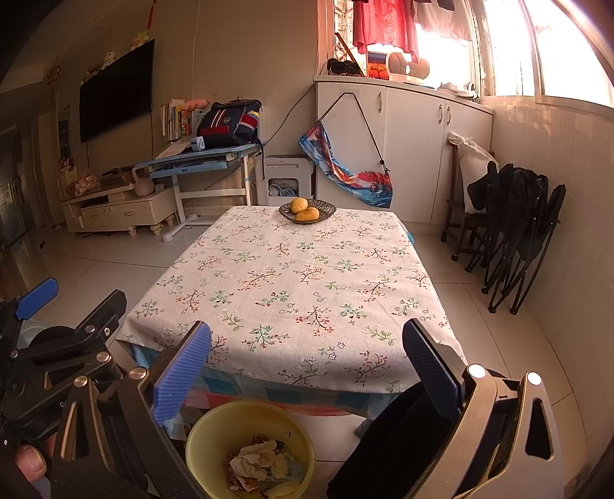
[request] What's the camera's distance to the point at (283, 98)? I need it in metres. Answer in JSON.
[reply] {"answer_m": 1.33}
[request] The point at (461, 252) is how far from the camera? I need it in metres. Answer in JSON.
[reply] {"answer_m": 1.24}
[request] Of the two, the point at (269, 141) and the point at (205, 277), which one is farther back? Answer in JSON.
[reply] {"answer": "point at (269, 141)"}
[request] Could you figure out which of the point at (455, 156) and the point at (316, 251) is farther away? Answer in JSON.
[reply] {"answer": "point at (455, 156)"}
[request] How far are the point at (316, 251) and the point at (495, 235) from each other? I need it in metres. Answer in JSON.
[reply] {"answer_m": 1.12}
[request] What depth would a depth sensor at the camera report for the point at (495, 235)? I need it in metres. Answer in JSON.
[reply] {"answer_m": 0.97}
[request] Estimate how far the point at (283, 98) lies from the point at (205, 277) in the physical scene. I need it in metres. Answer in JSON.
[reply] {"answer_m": 1.46}
